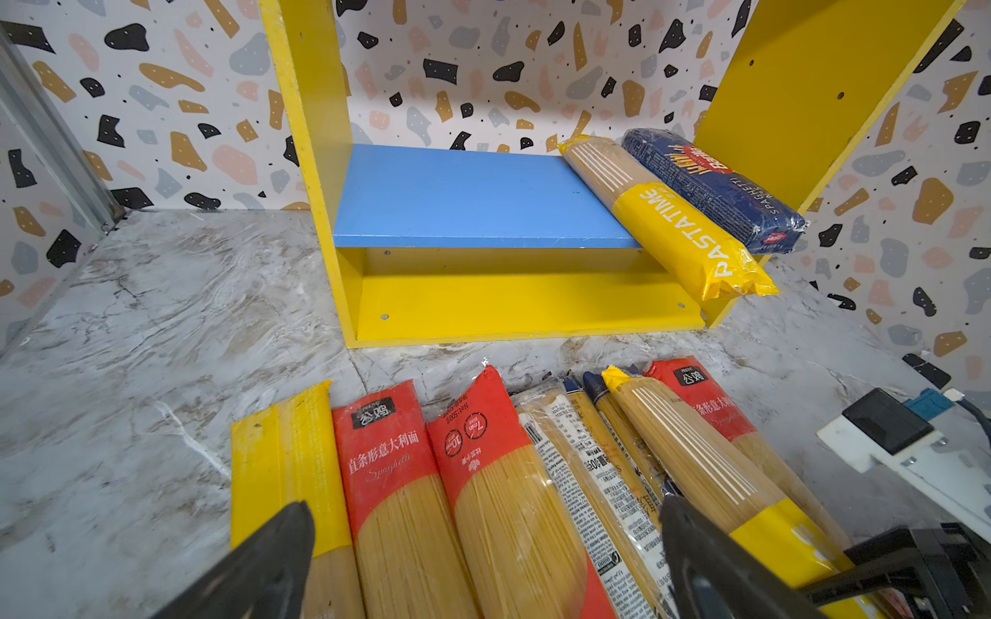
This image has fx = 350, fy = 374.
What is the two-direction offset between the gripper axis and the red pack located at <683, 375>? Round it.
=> Right by 23cm / down by 14cm.
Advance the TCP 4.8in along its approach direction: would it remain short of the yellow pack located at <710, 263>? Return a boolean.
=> True
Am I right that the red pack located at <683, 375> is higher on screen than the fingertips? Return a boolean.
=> True.
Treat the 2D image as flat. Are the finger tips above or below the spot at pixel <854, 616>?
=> Above.
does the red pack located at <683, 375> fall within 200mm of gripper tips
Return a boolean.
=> False
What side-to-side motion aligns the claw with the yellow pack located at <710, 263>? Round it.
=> Right by 19cm.
